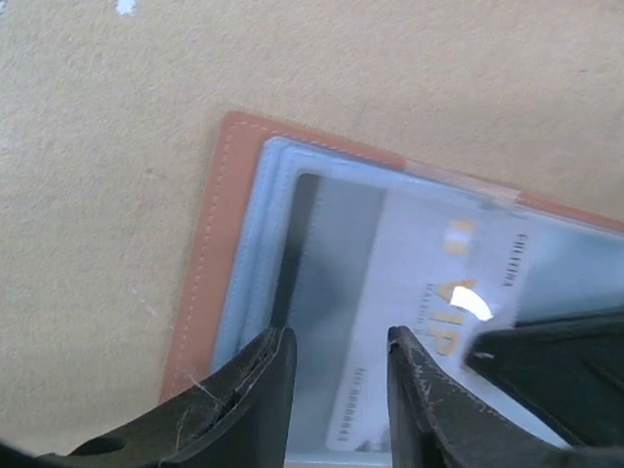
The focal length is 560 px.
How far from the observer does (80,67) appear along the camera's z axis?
156 mm

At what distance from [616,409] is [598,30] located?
5.18 inches

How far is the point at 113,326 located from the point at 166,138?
0.06m

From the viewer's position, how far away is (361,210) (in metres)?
0.17

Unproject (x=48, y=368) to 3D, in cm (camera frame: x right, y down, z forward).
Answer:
(-7.3, 3.8, 16.3)

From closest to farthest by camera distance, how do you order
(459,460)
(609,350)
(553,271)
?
(459,460) → (609,350) → (553,271)

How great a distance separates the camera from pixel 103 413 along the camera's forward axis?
16.8 centimetres

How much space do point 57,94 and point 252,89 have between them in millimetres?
51

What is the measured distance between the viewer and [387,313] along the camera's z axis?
0.17m

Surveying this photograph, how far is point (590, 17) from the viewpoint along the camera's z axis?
0.19 metres

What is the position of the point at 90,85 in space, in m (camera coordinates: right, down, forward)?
(-0.059, -0.040, 0.157)

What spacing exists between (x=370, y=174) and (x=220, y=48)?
0.06 meters

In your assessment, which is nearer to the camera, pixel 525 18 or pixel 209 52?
pixel 209 52

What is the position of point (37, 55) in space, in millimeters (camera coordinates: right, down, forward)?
(-71, -46, 153)

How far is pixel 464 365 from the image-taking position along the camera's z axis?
0.597 ft

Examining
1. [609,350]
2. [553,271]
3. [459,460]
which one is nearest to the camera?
[459,460]

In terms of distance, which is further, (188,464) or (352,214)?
(352,214)

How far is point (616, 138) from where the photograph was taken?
0.657 ft

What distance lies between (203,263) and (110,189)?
0.03 m

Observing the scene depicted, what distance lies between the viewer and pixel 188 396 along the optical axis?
9.6 centimetres

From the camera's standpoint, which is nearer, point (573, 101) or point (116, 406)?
point (116, 406)

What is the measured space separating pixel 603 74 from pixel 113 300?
0.18 meters

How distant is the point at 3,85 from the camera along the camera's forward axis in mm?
152
